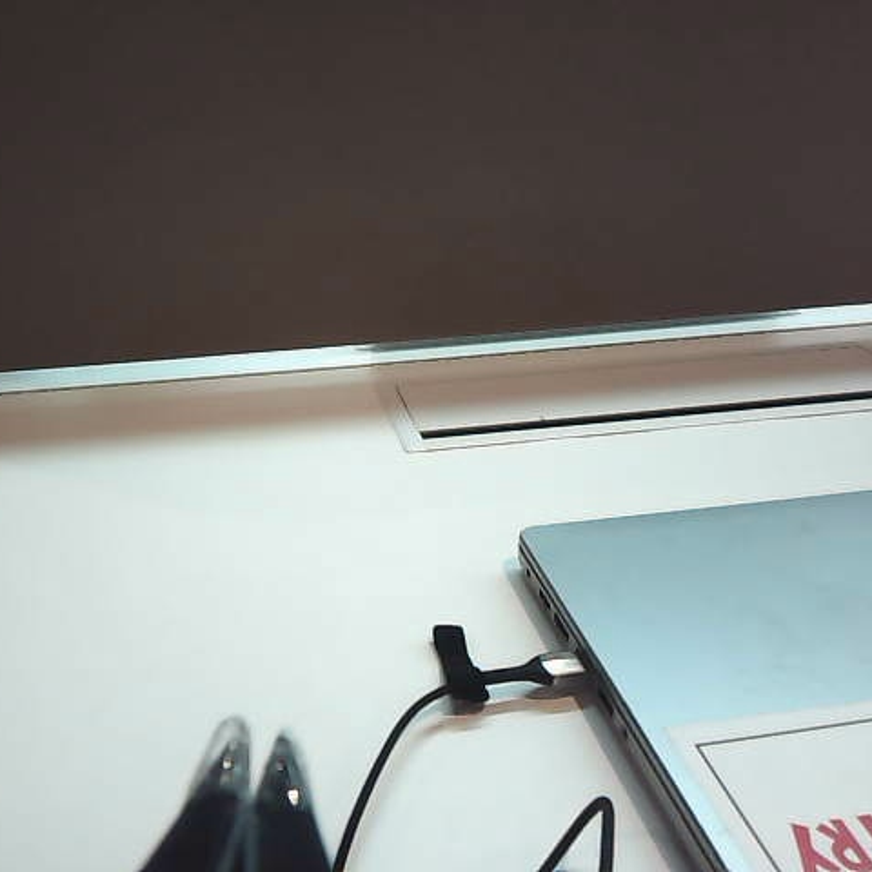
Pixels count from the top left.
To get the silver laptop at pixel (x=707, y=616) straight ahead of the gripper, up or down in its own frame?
down
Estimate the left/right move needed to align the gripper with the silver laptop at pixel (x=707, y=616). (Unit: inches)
right: 6.2 in
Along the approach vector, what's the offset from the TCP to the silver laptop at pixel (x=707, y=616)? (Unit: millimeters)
196 mm
